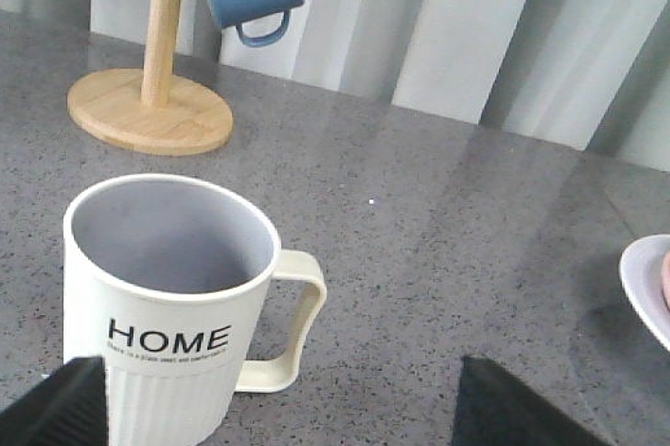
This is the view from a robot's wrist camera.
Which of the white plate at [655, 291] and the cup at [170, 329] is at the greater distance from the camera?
the white plate
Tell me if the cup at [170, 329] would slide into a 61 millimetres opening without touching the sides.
no
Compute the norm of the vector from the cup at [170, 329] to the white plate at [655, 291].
0.340 metres
